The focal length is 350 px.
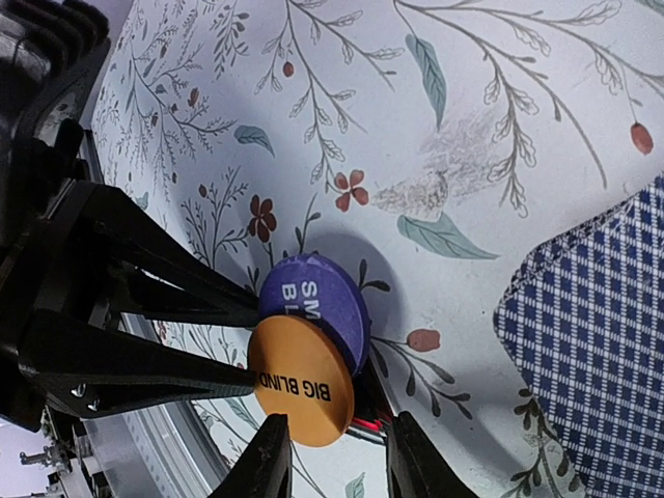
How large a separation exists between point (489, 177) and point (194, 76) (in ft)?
0.58

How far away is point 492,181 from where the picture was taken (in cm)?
8.9

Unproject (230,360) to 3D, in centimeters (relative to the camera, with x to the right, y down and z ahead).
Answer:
(-5.1, 5.6, 16.5)

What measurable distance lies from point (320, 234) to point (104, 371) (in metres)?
0.09

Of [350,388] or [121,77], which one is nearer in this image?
[350,388]

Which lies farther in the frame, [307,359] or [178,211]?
[178,211]

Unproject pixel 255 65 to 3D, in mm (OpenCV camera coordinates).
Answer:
(-37, -84, 148)

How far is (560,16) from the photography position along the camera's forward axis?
0.07 m

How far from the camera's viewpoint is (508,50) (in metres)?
0.08

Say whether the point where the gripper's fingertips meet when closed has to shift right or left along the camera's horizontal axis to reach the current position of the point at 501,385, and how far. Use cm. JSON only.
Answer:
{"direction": "right", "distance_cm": 4.6}

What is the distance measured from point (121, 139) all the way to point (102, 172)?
68mm

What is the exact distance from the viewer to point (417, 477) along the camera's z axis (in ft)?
0.20

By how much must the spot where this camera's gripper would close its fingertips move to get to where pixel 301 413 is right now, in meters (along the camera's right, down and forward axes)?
(-0.012, 0.004, 0.017)

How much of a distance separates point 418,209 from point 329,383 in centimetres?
5.9

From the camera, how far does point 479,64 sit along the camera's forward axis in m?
0.09

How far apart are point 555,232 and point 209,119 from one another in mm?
167

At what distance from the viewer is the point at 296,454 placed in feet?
0.46

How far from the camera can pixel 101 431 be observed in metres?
0.41

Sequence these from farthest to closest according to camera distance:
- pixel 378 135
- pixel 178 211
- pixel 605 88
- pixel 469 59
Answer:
pixel 178 211, pixel 378 135, pixel 469 59, pixel 605 88

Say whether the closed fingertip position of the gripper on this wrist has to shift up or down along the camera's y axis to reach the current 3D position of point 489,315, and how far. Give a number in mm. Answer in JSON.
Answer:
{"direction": "up", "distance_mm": 33}

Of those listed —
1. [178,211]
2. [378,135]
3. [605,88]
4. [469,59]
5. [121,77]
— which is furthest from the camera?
[121,77]

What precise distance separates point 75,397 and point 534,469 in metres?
0.16

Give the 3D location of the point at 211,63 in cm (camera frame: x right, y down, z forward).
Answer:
(-6.9, -10.2, 17.2)

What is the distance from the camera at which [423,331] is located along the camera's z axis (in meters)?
0.10

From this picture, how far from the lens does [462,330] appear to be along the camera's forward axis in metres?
0.10

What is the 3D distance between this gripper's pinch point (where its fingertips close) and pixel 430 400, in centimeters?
3.0

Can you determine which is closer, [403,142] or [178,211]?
[403,142]
